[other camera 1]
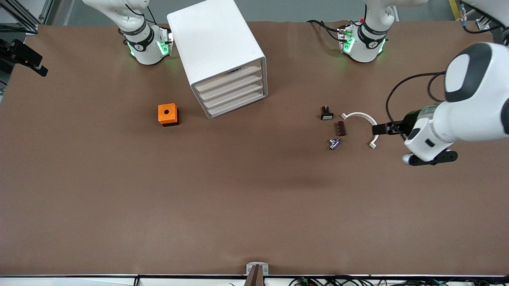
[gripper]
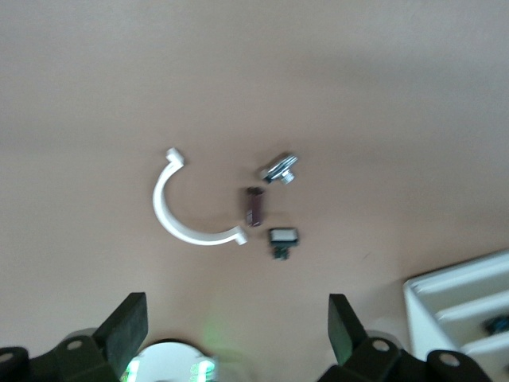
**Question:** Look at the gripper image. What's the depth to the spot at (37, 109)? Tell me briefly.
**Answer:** Estimated at 42.9 cm.

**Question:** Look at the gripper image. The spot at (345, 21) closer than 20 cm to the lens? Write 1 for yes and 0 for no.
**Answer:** 0

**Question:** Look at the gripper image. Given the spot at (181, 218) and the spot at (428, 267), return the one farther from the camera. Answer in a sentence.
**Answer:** It would be the spot at (428, 267).

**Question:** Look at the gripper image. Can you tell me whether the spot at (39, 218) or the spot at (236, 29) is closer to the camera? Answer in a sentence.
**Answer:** That would be the spot at (236, 29).

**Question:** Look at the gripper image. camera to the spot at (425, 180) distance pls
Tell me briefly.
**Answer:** 52.8 cm or so.

